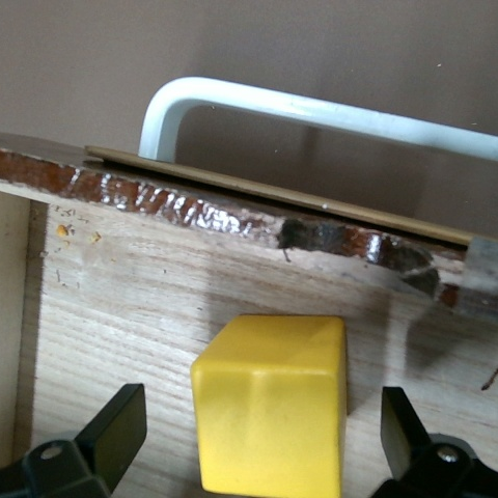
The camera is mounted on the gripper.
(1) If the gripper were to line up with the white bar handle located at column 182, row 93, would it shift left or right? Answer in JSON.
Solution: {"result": "left"}
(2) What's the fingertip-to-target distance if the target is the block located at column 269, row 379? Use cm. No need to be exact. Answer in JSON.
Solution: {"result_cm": 4}
